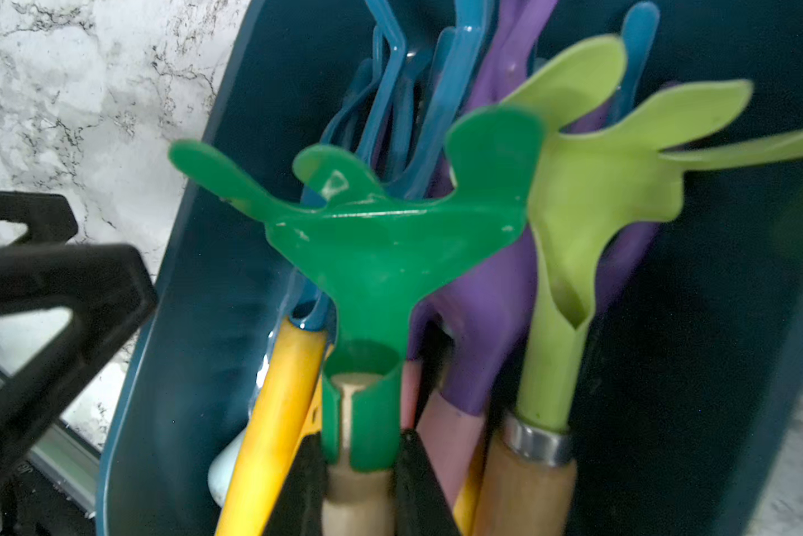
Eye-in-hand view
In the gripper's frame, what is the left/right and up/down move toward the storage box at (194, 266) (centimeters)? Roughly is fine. 6 cm left and 2 cm up
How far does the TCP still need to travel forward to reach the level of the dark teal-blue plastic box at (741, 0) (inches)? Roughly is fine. 2 in
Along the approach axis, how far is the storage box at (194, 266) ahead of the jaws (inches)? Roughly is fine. 2 in
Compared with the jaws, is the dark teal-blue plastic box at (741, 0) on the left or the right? right
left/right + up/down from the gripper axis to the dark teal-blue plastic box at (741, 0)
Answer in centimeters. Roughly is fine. 10 cm right and 10 cm up
